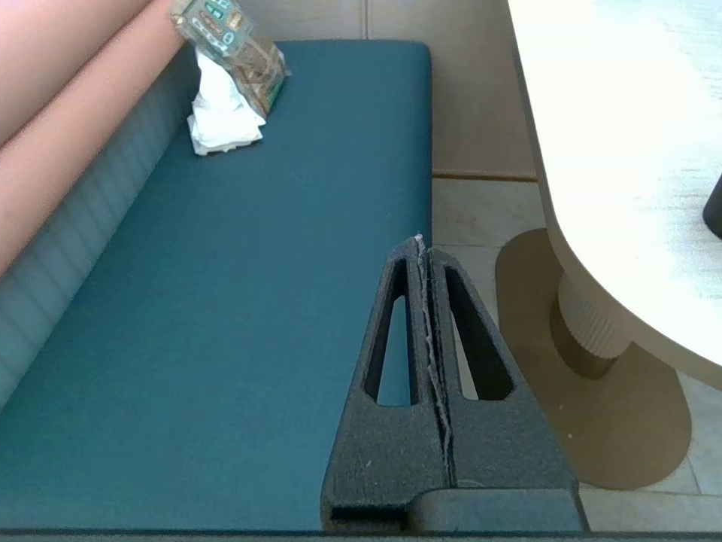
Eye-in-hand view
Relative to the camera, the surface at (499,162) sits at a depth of 166.8 centimeters.
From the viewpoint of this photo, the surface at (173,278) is 75.8 centimeters away.
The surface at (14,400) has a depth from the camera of 63.6 centimeters.
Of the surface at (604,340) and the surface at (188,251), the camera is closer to the surface at (188,251).
